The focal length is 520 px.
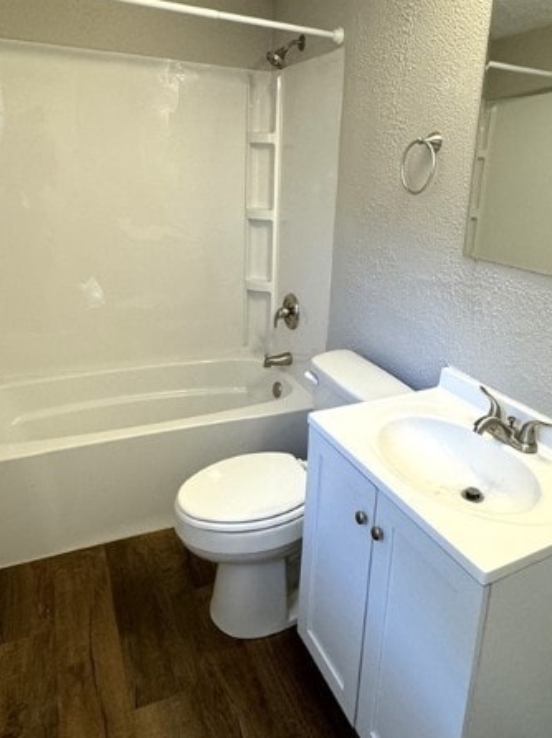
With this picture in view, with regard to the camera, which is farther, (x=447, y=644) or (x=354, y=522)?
(x=354, y=522)

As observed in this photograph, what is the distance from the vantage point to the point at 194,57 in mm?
2348

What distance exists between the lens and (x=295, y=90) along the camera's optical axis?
2264 millimetres

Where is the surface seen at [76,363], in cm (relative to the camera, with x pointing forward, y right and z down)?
(272, -101, -6)

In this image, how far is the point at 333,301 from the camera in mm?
2180

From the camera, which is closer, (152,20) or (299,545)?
(299,545)

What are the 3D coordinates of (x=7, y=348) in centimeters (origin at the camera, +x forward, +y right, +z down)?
(257, -128, -13)

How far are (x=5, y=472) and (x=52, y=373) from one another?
841 millimetres

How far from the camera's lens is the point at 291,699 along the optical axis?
5.23ft

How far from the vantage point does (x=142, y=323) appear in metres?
2.78

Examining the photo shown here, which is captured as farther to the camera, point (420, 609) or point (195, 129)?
point (195, 129)

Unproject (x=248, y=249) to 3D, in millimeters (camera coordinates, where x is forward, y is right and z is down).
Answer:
(2818, -148, -689)

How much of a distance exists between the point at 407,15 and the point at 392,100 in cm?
26

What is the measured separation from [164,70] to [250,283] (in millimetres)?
1169

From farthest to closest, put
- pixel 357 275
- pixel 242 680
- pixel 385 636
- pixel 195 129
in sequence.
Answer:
pixel 195 129 > pixel 357 275 > pixel 242 680 > pixel 385 636

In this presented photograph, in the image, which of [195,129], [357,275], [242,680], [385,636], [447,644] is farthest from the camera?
[195,129]

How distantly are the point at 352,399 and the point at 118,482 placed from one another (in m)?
1.01

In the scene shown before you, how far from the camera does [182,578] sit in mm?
2013

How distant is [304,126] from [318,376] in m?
1.18

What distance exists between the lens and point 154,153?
2.47 metres

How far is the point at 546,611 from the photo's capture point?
1.01 m

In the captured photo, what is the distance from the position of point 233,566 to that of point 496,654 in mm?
926

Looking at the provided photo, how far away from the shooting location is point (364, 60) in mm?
1705
